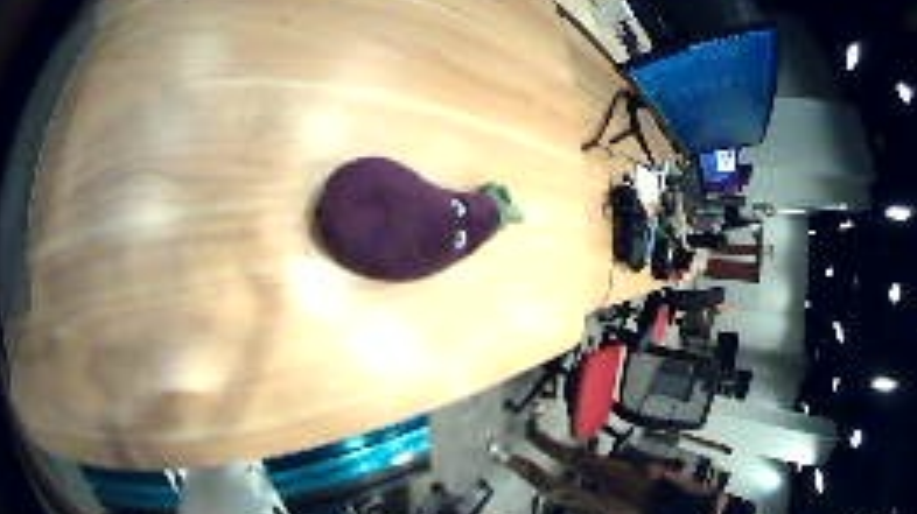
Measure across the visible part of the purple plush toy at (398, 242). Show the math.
Actual size: about 7.2 cm
Endpoints: (386, 279), (420, 179)
Apparent size = sqrt((420 - 386)^2 + (279 - 179)^2) = 106 px
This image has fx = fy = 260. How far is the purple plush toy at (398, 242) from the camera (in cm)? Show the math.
Depth = focal length * actual size / apparent size = 260 * 7.2 / 106 = 17.7 cm
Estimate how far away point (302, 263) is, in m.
0.189
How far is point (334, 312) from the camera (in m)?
0.207
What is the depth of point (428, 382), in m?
0.269
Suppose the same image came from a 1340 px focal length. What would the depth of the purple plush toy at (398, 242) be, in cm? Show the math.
Depth = focal length * actual size / apparent size = 1340 * 7.2 / 106 = 91.0 cm
